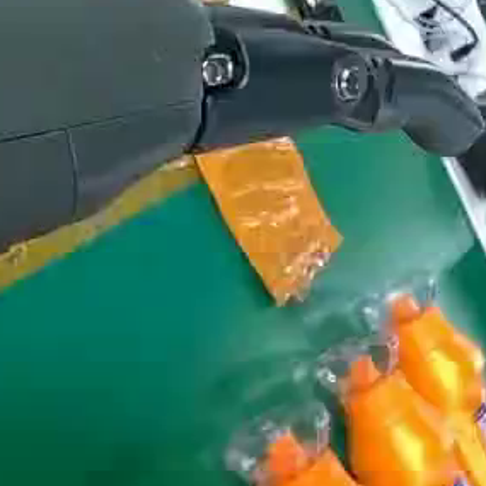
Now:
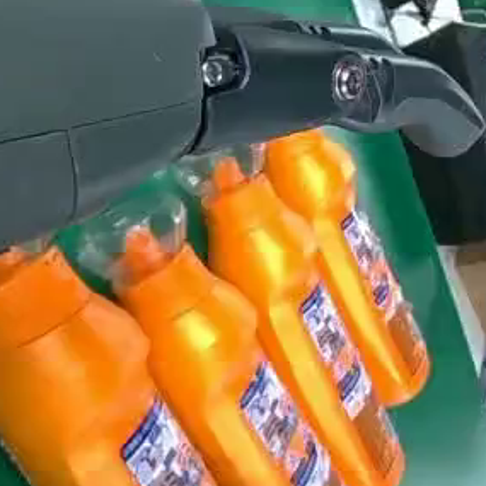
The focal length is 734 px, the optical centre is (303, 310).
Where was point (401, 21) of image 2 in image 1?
out of view
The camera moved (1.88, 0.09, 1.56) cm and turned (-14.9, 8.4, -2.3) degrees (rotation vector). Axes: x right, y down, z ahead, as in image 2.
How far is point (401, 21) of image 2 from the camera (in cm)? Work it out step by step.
Same point in image 1: out of view, so can't triangulate
Estimated depth ≈ 91.4 cm
